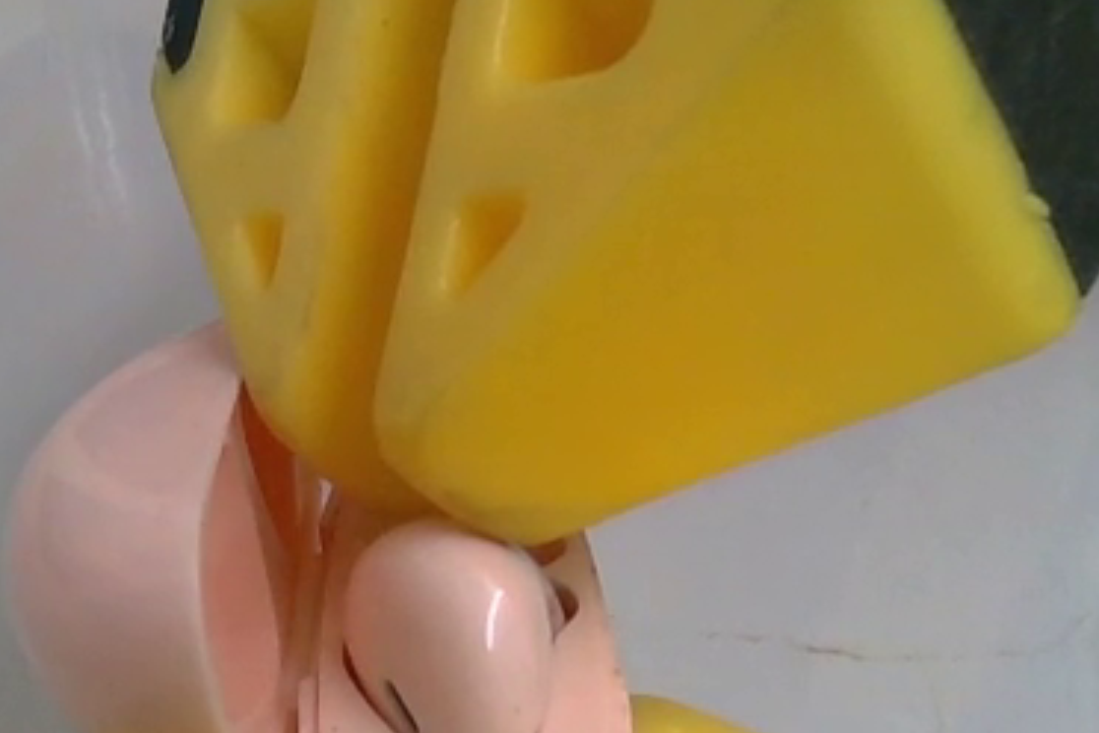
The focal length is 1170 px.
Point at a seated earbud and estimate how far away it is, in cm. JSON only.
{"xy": [450, 616], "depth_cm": 6.5}
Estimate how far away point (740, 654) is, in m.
0.28
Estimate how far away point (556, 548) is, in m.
0.08
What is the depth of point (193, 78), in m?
0.09
